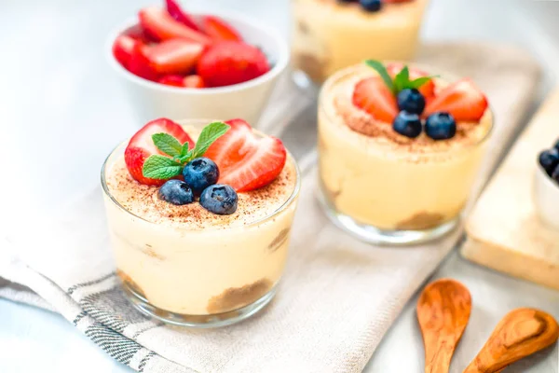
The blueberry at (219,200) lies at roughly 0.405 m from the camera.
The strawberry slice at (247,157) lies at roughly 0.434 m from the camera.
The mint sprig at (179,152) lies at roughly 0.425 m from the camera.
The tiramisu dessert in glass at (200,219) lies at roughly 0.406 m from the camera.
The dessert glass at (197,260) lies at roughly 0.407 m from the camera.
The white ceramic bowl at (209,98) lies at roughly 0.506 m from the camera.
